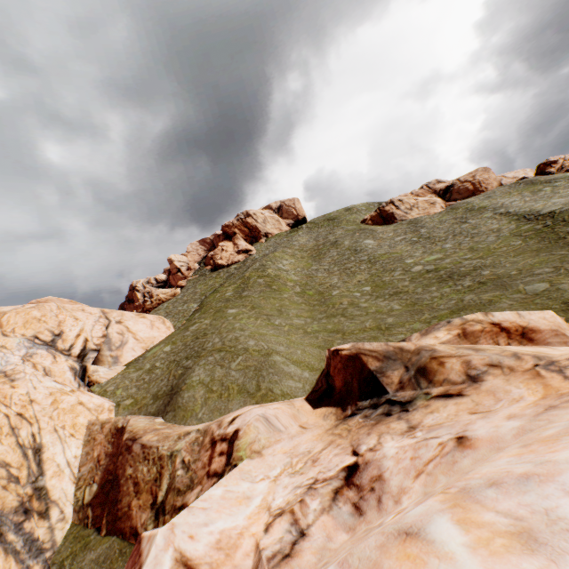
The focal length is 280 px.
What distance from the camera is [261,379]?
53.6 ft

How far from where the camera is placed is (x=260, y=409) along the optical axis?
11.8m

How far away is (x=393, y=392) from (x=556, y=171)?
5334 centimetres

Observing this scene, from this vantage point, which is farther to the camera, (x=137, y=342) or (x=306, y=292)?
(x=306, y=292)

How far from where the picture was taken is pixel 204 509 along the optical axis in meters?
6.53

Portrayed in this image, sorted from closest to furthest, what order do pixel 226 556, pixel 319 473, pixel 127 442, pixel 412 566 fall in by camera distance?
pixel 412 566 < pixel 226 556 < pixel 319 473 < pixel 127 442

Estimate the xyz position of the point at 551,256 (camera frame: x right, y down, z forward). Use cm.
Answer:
(1884, -197, 2006)

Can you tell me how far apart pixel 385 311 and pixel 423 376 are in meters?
14.6

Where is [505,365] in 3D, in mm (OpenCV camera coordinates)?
(6583, 2424, 8477)

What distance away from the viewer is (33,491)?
1205 cm

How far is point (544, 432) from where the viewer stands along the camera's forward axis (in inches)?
159

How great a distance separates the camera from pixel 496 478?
2.89 metres

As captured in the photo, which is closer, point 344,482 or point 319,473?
point 344,482

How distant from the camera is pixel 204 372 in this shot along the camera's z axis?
18.1 metres

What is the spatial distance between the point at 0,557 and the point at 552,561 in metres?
14.0

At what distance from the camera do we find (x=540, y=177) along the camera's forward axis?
43156 mm

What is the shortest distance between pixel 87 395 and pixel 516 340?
24.2 meters

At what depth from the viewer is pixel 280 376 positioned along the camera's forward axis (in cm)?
1648

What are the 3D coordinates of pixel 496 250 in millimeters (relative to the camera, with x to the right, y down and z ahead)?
(19308, -3117, 25906)

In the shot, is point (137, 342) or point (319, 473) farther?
point (137, 342)

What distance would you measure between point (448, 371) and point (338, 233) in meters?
55.6

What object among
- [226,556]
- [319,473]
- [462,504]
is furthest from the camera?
[319,473]

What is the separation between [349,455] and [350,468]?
615mm
